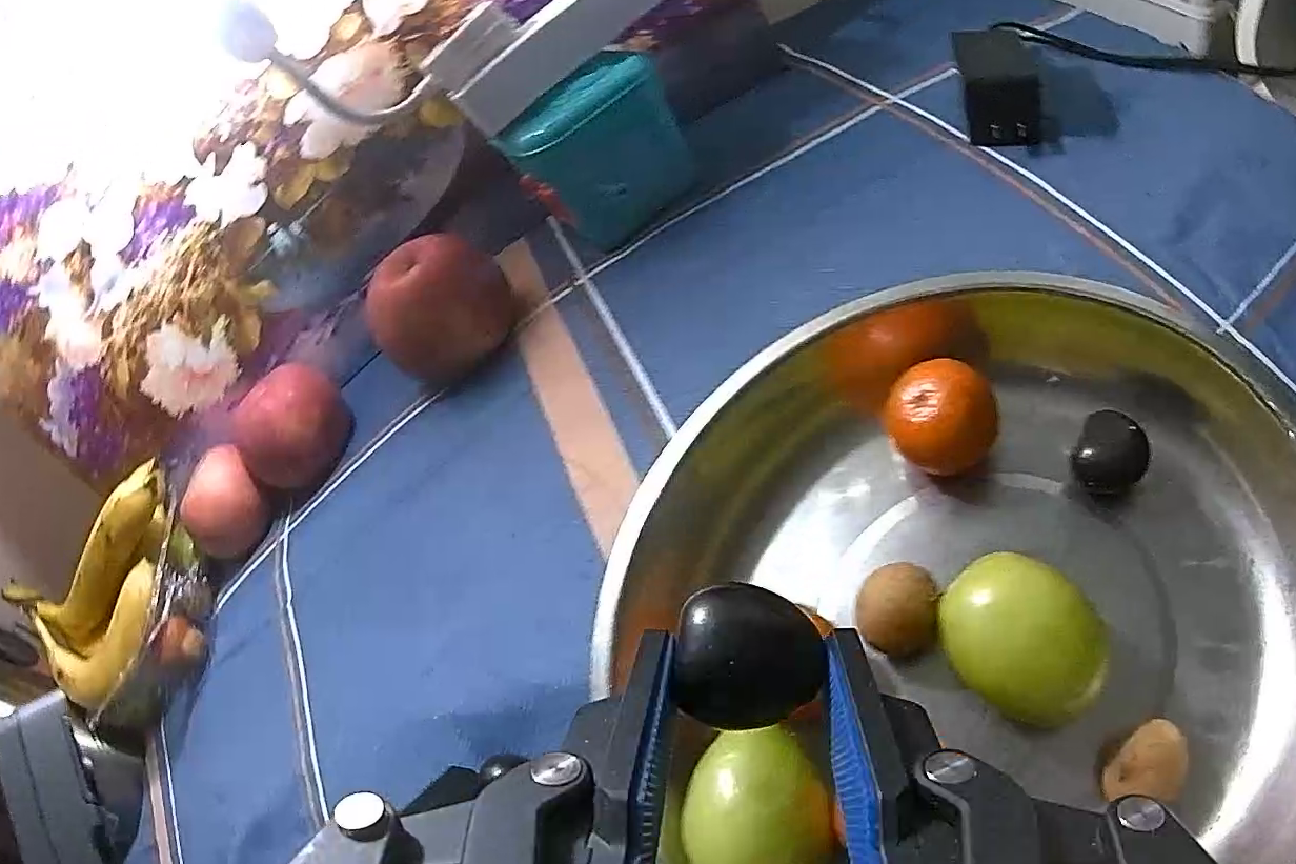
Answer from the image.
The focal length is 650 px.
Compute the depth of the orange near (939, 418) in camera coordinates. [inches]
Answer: 7.4 inches.
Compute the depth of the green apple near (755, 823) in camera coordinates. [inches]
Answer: 5.6 inches.
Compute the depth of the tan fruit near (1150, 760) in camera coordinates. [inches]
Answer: 5.2 inches.
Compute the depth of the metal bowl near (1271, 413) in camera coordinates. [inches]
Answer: 5.8 inches.
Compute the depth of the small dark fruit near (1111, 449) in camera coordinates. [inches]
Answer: 6.9 inches.
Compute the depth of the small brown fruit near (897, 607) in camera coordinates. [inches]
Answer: 6.9 inches.
